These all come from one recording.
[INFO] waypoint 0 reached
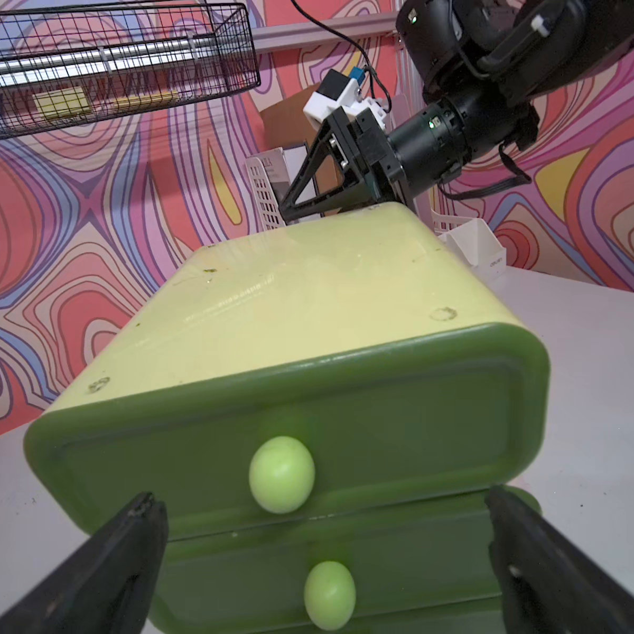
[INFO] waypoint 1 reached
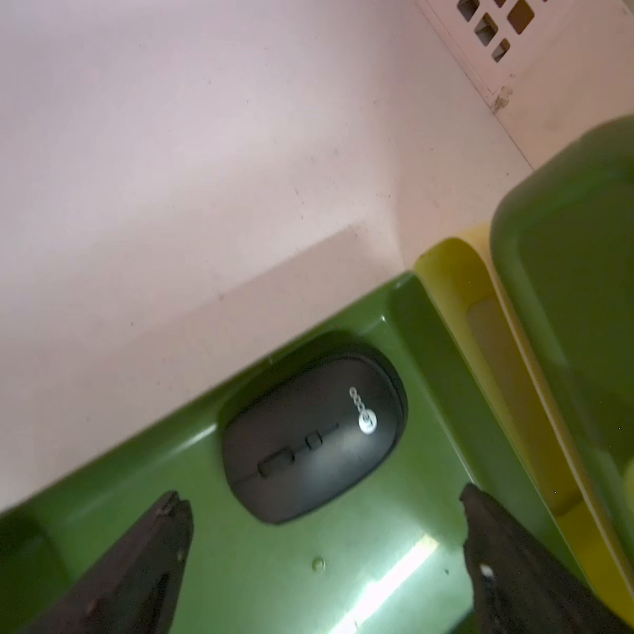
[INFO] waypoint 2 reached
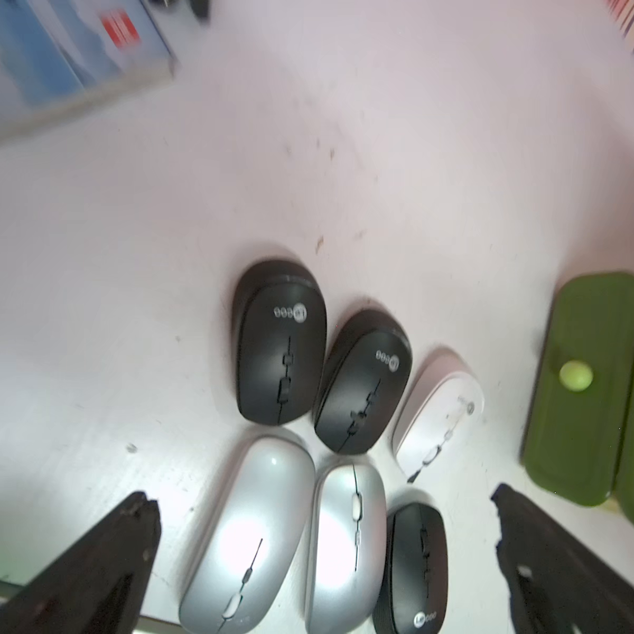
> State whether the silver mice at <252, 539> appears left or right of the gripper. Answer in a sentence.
Measured against the claw, the silver mice at <252, 539> lies left.
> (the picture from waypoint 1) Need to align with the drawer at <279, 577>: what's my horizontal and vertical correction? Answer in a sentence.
To point right at the drawer at <279, 577>, I need to shift 2.1 centimeters left and 10.2 centimeters down.
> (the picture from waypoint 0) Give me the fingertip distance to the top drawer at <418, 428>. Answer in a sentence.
From the end effector fingertips to the top drawer at <418, 428> it is 4.8 centimeters.
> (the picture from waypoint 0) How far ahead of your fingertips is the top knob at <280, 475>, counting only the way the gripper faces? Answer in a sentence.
The forward distance from the fingertips along the gripper's pointing direction to the top knob at <280, 475> is 2.1 centimeters.
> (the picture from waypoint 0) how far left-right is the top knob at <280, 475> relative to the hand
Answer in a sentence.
Lining my fingers up with the top knob at <280, 475> takes a sideways move of 1.4 centimeters left.
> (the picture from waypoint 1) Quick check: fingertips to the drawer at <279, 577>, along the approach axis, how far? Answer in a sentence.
Depth-wise, along the approach, the drawer at <279, 577> lies in front of the fingers by 3.9 centimeters.
